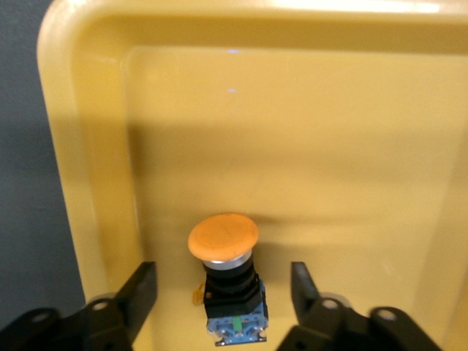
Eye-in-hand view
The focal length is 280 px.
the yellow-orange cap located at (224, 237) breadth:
0.04 m
